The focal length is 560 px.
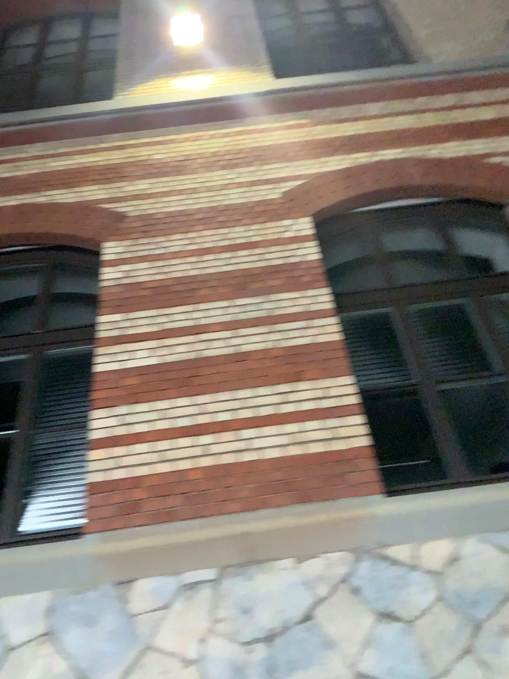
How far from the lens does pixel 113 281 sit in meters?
4.23

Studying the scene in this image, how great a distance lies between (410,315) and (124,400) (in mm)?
2216

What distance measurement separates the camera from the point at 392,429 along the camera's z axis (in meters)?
3.69

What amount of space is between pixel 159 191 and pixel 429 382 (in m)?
2.76

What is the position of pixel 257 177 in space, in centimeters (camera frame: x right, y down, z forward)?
(3, -137, 497)

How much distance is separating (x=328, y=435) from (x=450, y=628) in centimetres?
117

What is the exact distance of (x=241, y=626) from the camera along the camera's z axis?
104 inches

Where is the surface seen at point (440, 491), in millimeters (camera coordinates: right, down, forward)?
(1021, 863, 3082)

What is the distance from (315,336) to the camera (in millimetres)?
3836

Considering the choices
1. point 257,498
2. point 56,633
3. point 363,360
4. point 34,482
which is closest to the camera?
point 56,633

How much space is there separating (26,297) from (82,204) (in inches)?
36.8

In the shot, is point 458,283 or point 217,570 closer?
point 217,570

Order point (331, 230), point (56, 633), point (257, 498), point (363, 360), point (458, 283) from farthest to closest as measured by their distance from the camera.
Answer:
point (331, 230)
point (458, 283)
point (363, 360)
point (257, 498)
point (56, 633)

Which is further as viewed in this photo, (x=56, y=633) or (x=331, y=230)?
(x=331, y=230)

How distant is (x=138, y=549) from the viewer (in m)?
2.90

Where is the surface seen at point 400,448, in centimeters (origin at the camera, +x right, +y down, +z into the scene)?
(93, 73, 357)

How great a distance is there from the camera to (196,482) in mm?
3215

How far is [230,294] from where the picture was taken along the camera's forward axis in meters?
4.11

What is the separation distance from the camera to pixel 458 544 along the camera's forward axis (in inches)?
112

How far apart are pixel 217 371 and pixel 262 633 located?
1591 mm

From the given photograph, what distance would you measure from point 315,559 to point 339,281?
226cm

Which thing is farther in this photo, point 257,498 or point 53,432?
point 53,432

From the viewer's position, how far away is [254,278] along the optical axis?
4203 mm
